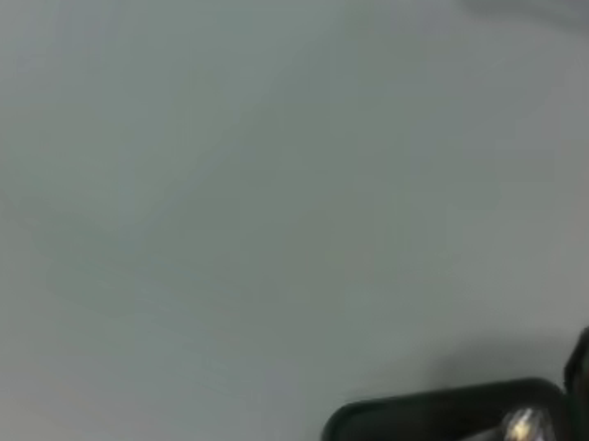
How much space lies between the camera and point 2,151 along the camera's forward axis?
0.938ft

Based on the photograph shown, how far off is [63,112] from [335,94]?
0.08 metres

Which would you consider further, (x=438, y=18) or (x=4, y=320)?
(x=438, y=18)

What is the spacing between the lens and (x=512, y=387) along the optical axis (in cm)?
26.4

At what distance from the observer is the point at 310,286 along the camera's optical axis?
0.28 m

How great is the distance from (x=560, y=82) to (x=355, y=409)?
12.8 cm

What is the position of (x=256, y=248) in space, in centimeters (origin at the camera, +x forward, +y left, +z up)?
(28.4, 1.1, -0.8)

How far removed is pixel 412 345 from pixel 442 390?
1.7 cm

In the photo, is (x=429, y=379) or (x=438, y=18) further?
(x=438, y=18)

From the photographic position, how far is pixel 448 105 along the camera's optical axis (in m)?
0.31

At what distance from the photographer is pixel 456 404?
10.28 inches

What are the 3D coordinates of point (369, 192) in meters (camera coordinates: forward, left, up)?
(0.295, -0.022, 0.008)

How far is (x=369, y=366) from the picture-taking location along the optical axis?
10.79 inches

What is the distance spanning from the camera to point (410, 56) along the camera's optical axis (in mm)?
314

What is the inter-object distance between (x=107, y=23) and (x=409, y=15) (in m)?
0.10

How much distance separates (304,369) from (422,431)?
0.04 m

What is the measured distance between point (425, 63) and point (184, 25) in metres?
0.08

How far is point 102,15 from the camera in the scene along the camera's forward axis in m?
0.31

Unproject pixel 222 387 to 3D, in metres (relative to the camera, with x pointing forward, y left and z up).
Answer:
(0.267, 0.019, -0.045)

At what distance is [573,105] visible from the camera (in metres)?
0.31

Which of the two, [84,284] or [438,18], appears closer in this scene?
[84,284]
